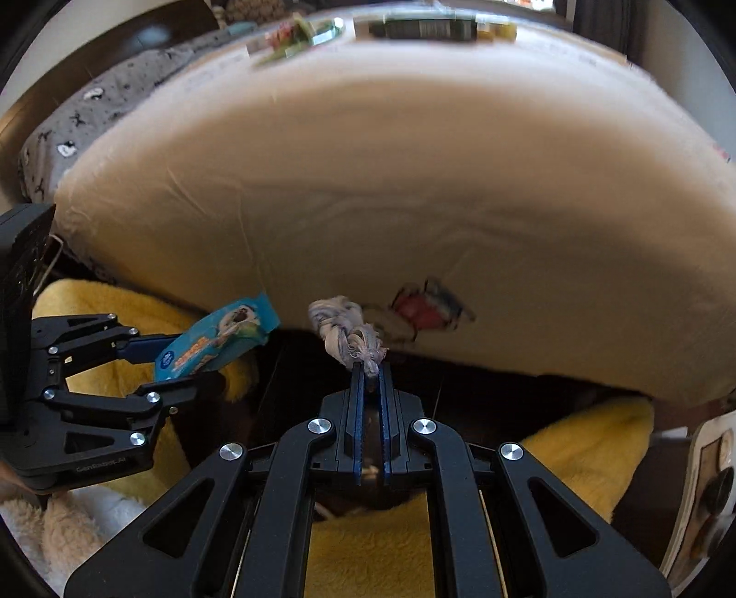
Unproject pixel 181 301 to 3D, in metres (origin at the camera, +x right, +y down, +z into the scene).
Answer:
(-0.256, -0.002, 0.331)

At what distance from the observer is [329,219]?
5.74 inches

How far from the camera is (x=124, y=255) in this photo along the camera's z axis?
0.212 metres

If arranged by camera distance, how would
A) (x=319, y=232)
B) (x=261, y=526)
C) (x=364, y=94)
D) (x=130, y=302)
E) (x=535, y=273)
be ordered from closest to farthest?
(x=261, y=526) < (x=364, y=94) < (x=535, y=273) < (x=319, y=232) < (x=130, y=302)

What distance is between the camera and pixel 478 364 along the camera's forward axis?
246 millimetres

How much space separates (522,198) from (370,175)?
2.78 inches

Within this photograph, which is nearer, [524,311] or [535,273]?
[535,273]

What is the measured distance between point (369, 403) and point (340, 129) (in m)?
0.123

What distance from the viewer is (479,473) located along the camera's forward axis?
6.6 cm

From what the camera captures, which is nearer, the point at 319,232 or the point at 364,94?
the point at 364,94

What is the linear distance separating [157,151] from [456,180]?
211 millimetres

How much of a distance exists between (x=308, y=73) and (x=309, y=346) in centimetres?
28.2

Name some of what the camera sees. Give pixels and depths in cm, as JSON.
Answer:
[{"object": "knotted grey rag", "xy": [345, 331], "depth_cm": 13.0}]

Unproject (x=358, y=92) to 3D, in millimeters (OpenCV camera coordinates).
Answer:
(-4, -104, 112)

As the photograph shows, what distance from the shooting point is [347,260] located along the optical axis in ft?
0.552

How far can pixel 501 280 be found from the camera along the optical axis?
5.66 inches

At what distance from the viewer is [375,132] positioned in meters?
0.114

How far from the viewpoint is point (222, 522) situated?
0.142 feet
